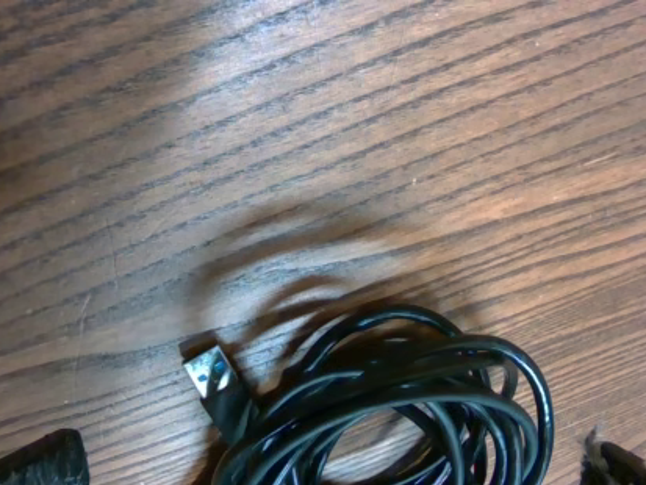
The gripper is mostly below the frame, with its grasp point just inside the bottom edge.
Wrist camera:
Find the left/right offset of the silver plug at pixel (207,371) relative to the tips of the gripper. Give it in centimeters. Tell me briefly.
3.8 cm to the left.
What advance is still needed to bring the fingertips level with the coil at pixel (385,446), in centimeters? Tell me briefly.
8.2 cm along the approach axis.
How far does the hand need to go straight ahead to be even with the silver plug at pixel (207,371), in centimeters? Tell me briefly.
About 5.1 cm.
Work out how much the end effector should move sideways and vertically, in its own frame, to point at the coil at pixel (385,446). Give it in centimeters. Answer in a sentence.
In gripper coordinates, pointing the fingers straight at the coil at pixel (385,446) calls for a shift of 1.8 cm to the right and 7.5 cm down.
